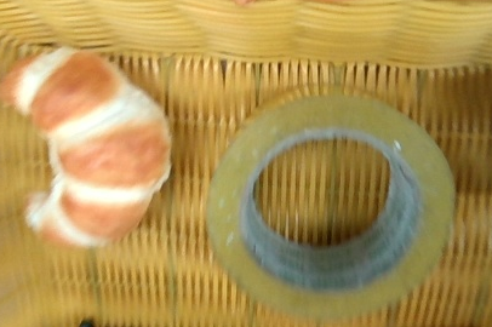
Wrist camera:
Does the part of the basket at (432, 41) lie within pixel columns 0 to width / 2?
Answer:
No
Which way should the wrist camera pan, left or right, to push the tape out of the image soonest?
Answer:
Left
